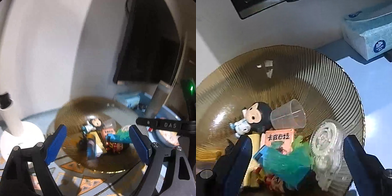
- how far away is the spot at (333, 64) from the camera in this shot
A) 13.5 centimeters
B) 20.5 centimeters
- B
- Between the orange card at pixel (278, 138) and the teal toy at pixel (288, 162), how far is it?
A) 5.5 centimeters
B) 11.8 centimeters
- A
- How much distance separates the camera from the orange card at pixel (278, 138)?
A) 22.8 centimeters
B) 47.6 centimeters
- A
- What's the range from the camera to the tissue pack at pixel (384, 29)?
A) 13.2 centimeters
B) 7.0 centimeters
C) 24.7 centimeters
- C
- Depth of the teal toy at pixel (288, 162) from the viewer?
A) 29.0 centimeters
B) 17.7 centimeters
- B
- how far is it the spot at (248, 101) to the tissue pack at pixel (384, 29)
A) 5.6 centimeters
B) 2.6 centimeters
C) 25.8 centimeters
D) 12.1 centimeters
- C
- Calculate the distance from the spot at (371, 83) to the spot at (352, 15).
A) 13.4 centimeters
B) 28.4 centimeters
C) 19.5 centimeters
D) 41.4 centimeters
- A
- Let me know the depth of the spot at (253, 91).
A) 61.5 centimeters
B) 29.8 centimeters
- B
